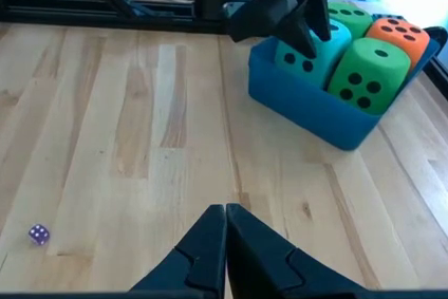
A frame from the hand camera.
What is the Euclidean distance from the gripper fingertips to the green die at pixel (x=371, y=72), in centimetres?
The distance separating the green die at pixel (x=371, y=72) from the fingertips is 40.0 centimetres.

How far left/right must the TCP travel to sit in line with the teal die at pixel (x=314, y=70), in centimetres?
Seen from the wrist camera, the teal die at pixel (x=314, y=70) is offset from the fingertips by 14.5 centimetres to the right.

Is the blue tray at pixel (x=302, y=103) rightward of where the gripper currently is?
yes

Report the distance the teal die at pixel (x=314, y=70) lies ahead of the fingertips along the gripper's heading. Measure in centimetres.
The forward distance from the fingertips along the approach axis to the teal die at pixel (x=314, y=70) is 38.8 centimetres.

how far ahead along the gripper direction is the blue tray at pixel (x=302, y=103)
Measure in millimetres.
Along the tool axis, the blue tray at pixel (x=302, y=103) sits beyond the tool tip by 340 millimetres.

